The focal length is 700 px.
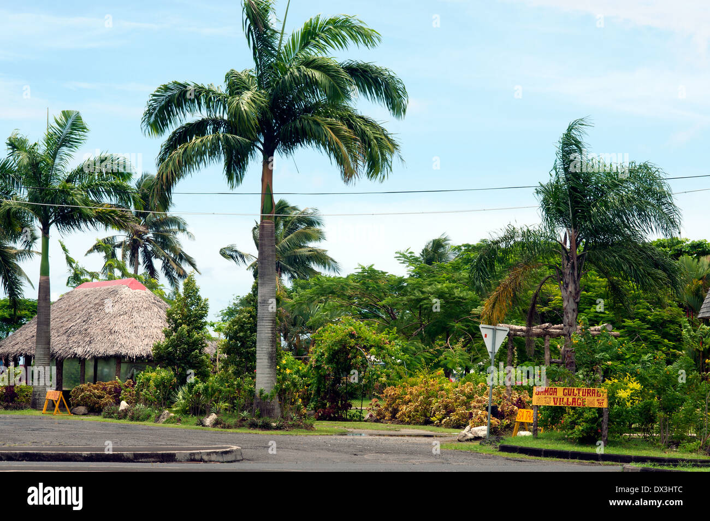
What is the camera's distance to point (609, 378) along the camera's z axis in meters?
16.9

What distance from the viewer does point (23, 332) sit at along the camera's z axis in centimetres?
3444

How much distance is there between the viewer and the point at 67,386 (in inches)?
1261

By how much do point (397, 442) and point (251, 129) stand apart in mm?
9374

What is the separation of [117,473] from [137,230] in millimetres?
38196

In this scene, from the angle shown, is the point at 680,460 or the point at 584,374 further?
the point at 584,374

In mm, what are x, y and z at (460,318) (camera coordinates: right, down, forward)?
(5282, 2909, 35250)

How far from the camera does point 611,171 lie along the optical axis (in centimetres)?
2089

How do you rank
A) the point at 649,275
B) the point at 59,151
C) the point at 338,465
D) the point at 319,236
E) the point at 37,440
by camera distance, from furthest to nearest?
the point at 319,236 > the point at 59,151 > the point at 649,275 > the point at 37,440 > the point at 338,465

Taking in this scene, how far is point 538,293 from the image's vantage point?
70.1ft

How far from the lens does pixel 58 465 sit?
1079 centimetres

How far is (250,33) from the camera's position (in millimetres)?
21531

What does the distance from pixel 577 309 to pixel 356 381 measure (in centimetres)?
937

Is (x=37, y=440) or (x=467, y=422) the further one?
(x=467, y=422)

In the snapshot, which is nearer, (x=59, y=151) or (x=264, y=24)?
(x=264, y=24)

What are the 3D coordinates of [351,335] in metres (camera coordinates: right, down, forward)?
(-0.13, 2.79, 26.14)

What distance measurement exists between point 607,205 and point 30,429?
54.8ft

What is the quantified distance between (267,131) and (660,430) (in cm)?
1355

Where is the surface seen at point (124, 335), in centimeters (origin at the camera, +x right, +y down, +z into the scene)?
(-981, 319, 2991)

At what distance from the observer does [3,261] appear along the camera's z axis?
29.8 m

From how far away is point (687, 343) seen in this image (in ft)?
57.3

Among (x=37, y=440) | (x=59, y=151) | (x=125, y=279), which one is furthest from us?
(x=125, y=279)

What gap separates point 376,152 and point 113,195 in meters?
13.0
